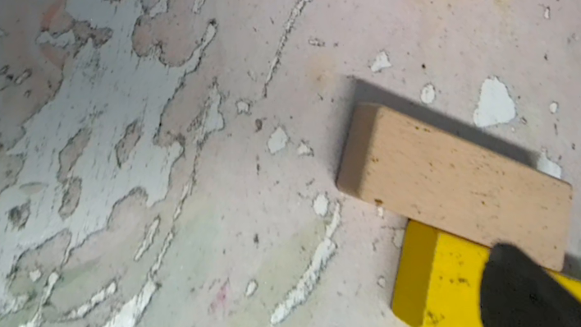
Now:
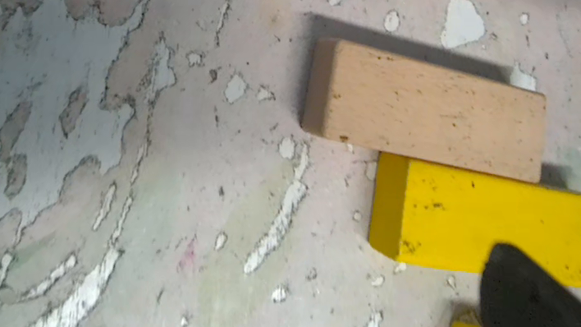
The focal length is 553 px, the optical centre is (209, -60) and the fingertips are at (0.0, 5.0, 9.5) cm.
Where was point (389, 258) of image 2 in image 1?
out of view
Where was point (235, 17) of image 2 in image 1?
[284, 72]
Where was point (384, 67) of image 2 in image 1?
[421, 138]
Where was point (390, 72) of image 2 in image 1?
[426, 143]
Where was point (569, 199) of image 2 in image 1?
out of view
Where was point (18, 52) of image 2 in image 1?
[85, 80]
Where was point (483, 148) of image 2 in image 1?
[509, 229]
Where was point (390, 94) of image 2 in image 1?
[424, 164]
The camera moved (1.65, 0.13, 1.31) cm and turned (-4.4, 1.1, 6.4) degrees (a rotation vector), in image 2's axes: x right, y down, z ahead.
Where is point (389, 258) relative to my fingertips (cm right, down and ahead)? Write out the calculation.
In image 1: out of view, so can't triangulate
Depth ≈ 17.4 cm
Right of the camera ≈ 5.7 cm
Down from the camera ≈ 9.3 cm
Offset = (right, down, depth) - fingertips = (5.7, 9.3, 17.4) - (0.0, 5.0, 9.5) = (5.7, 4.3, 7.9) cm
Between the fingers? no
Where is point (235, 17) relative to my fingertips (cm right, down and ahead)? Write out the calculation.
In image 1: (284, 72)
Lens distortion: small
Without the rotation = (284, 72) rotated by (4.4, -1.1, -6.4) degrees = (284, 19)
Disparity in x = 284 - 235 = 49 px
Pixels from centre = 284 - 209 = 75 px
Depth = (focal length · move right - pixels from centre · move ahead) / disparity = (553 · 1.65 - 75 · 1.31) / 49 = (912.45 - 98.25) / 49 = 814.2 / 49 = 16.6 cm
Right of the camera = (x - centre x) · depth / focal length = (235 - 209) · 16.6 / 553 = 0.8 cm
Down from the camera = (y - centre y) · depth / focal length = (17 - (-60)) · 16.6 / 553 = 2.3 cm
Offset = (right, down, depth) - fingertips = (0.8, 2.3, 16.6) - (0.0, 5.0, 9.5) = (0.8, -2.7, 7.1) cm
Between the fingers? no
